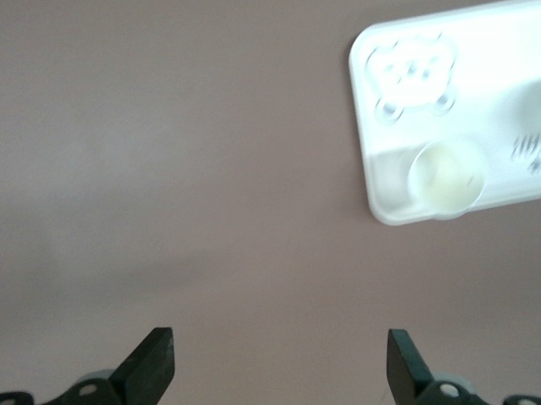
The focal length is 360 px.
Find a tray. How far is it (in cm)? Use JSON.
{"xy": [497, 67], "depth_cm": 41.1}
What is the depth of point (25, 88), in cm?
39.7
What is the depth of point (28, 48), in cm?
38.9
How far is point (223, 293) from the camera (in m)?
0.45
